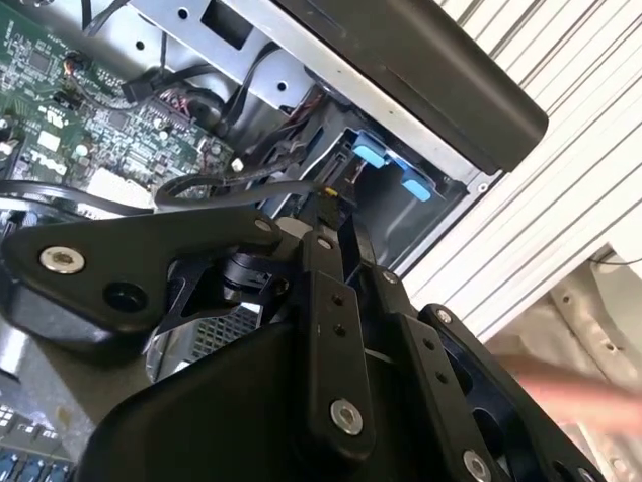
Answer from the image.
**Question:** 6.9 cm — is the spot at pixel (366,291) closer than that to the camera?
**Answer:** No.

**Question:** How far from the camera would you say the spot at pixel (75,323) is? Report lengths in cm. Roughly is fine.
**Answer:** 6 cm.

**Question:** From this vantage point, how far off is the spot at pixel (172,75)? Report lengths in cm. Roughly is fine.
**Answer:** 28 cm.

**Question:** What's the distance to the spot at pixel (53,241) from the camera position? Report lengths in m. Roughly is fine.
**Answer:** 0.07 m.

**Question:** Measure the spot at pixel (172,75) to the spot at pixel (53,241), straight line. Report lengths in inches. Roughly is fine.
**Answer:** 10 in.

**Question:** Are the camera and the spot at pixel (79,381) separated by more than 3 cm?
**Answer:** Yes.

